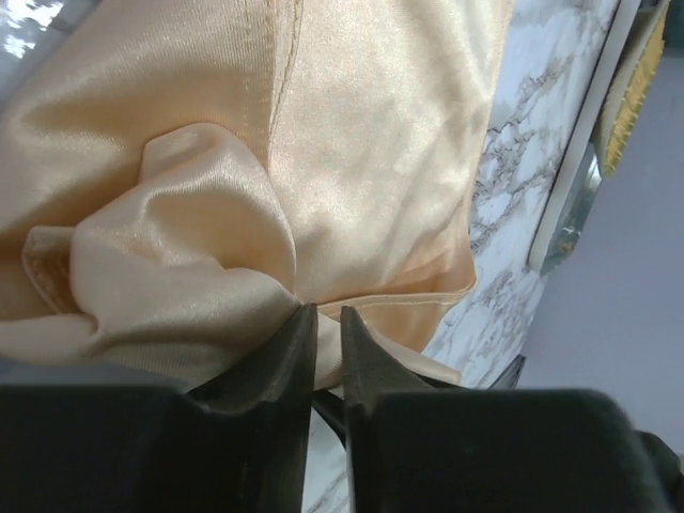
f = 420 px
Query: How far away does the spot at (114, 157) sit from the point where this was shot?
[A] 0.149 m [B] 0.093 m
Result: [B]
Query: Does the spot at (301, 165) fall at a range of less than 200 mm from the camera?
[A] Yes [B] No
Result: [A]
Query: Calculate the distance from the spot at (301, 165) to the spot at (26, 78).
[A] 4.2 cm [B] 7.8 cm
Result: [B]
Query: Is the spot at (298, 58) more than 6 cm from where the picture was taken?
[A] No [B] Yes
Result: [B]
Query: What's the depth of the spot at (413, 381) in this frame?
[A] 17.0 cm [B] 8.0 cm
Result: [B]
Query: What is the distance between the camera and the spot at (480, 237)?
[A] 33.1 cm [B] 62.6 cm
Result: [A]
